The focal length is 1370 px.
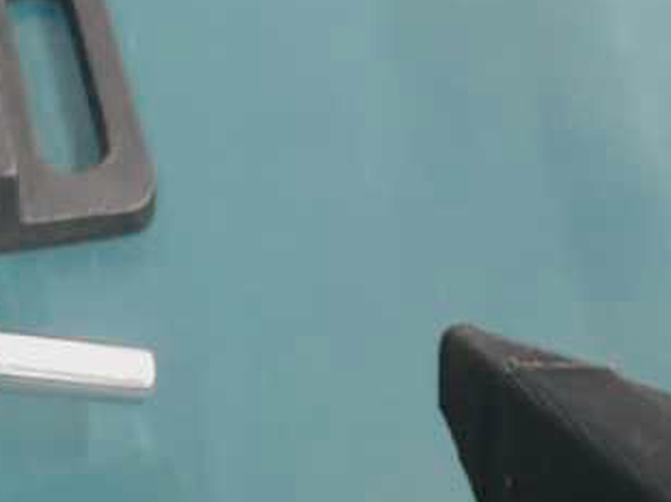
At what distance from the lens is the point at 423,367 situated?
31.4cm

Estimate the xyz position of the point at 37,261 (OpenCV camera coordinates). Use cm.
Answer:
(-6.8, 0.2, 31.2)

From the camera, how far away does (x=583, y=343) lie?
32.7 centimetres

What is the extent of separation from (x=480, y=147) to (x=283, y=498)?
116mm

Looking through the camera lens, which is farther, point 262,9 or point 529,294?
point 262,9

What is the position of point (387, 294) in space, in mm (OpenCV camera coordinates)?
(12, 10, 325)

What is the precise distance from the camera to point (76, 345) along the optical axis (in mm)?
265

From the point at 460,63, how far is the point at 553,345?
91 millimetres

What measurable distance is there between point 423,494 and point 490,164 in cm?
9.8

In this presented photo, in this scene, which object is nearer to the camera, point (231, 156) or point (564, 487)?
point (564, 487)

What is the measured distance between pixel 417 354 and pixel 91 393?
82 millimetres

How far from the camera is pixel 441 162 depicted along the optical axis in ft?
1.159

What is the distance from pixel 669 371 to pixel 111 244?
0.437 feet

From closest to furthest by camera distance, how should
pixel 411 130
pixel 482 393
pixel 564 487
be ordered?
pixel 564 487 < pixel 482 393 < pixel 411 130

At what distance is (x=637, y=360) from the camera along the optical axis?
1.071 ft

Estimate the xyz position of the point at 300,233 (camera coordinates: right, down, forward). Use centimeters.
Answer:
(-0.8, -0.4, 33.1)

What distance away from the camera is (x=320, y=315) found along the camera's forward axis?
0.317m

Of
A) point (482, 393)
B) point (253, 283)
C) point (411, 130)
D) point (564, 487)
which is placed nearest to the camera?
point (564, 487)

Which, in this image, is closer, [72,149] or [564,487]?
[564,487]

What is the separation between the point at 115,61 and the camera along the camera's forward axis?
0.342 meters

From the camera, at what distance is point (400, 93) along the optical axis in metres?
0.365

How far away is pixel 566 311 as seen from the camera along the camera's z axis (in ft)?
1.087

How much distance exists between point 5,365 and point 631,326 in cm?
15.3
